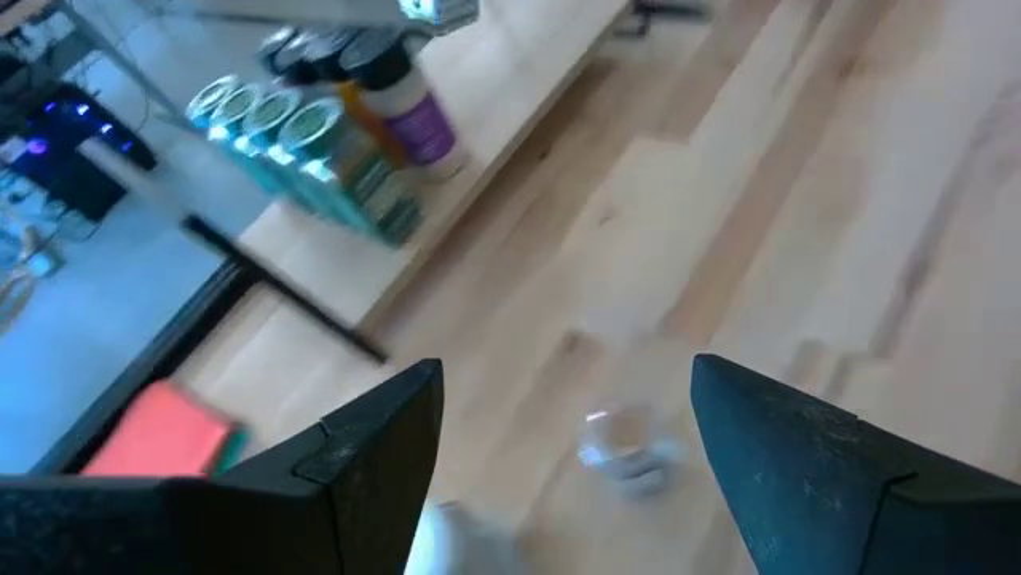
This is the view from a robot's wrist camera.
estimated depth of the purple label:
14.8 in.
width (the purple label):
1.5 in.
